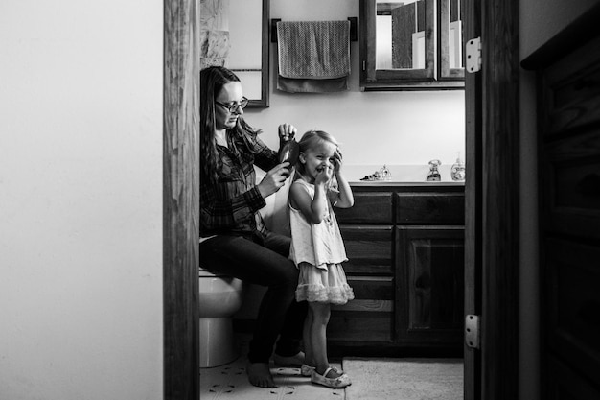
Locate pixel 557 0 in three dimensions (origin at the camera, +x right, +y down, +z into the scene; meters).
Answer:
(0.60, -0.47, 1.21)

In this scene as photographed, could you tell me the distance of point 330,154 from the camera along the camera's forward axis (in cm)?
202

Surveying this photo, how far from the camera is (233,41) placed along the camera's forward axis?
265 cm

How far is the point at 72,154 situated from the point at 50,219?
0.54 ft

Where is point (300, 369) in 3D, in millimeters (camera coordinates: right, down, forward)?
(2, 685, 2082)

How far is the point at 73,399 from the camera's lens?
1.24 m

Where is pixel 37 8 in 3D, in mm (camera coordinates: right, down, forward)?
(-630, -461, 1238)

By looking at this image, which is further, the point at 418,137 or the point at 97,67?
the point at 418,137

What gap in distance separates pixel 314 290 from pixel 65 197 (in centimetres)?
93

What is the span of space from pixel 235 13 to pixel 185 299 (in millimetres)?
1868

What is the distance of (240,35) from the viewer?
2.65 m

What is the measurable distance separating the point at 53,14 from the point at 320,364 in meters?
1.41

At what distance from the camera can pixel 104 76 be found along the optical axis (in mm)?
1229

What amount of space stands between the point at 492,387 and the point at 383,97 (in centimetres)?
178

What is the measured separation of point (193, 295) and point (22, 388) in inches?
18.7

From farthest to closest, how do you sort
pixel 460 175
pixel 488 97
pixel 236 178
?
pixel 460 175
pixel 236 178
pixel 488 97

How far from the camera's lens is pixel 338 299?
6.08 feet

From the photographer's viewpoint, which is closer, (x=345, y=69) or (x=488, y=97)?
(x=488, y=97)

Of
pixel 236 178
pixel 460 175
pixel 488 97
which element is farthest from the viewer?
pixel 460 175

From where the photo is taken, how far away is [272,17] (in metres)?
2.68

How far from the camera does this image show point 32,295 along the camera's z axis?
1245 millimetres

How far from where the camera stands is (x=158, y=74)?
122cm

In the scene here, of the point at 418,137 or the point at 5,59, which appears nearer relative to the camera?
the point at 5,59
